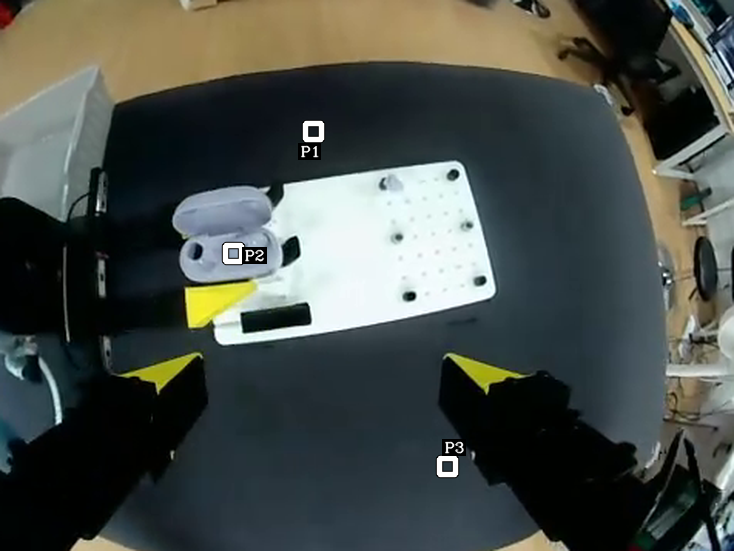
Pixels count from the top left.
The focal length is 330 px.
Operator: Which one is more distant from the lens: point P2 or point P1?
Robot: point P1
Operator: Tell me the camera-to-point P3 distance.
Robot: 31.5 cm
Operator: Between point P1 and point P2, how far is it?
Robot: 25.8 cm
